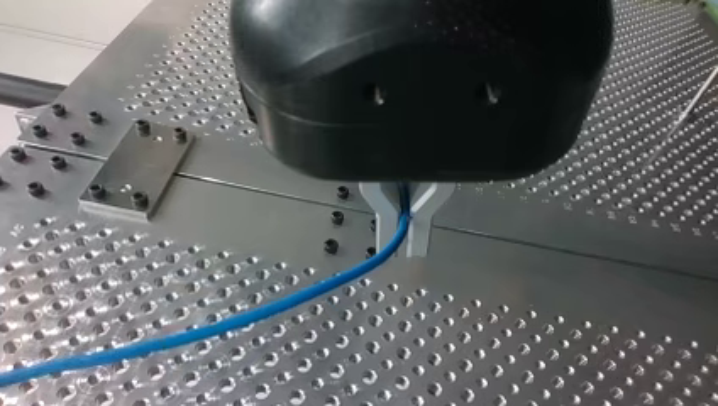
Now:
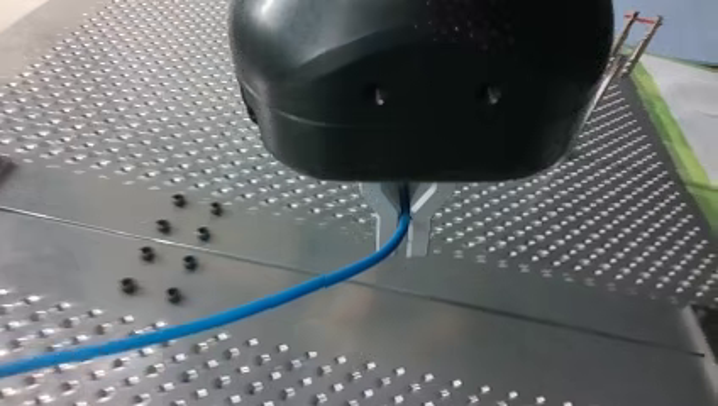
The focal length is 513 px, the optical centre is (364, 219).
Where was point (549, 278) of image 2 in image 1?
[699, 237]
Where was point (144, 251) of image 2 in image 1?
[334, 215]
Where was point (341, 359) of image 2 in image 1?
[530, 312]
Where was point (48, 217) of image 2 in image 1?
[241, 185]
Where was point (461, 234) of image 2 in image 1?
[608, 196]
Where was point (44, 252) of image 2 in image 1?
[249, 217]
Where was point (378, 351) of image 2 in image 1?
[561, 305]
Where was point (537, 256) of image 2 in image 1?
[684, 216]
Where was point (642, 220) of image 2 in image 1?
out of view
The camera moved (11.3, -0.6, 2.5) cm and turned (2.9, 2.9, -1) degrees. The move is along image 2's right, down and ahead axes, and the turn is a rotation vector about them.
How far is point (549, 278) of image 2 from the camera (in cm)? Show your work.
In image 1: (699, 237)
Lens distortion: small
Corrected for the turn = (699, 237) rotated by (-2.9, -2.9, 1) degrees = (664, 268)
Parallax in x = 664 − 549 = 115 px
Pixels from centre = 664 − 364 = 300 px
Depth = (focal length × move right − pixels from centre × move ahead) / parallax = (513 × 11.3 − 300 × 2.5) / 115 = (5796.9 − 750) / 115 = 5046.9 / 115 = 43.9 cm
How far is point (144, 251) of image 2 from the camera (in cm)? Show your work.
In image 1: (334, 215)
Lens distortion: small
Corrected for the turn = (334, 215) rotated by (-2.9, -2.9, 1) degrees = (308, 240)
Parallax in x = 308 − 144 = 164 px
Pixels from centre = 308 − 364 = -56 px
Depth = (focal length × move right − pixels from centre × move ahead) / parallax = (513 × 11.3 − (-56) × 2.5) / 164 = (5796.9 − (-140)) / 164 = 5936.9 / 164 = 36.2 cm
